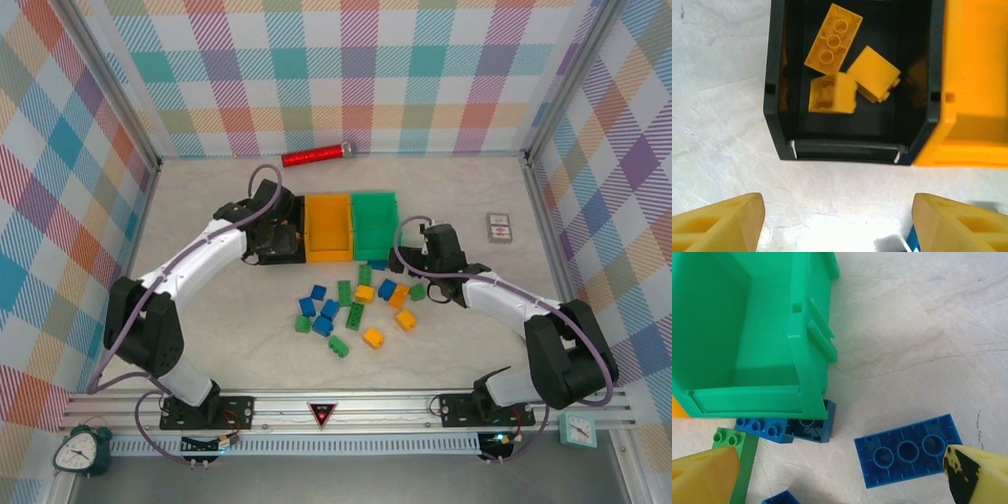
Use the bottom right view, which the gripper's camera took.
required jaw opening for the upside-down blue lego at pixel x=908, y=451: 3.1 cm.
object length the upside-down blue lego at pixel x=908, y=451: 6.3 cm.
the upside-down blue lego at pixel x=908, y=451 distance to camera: 13.2 cm.
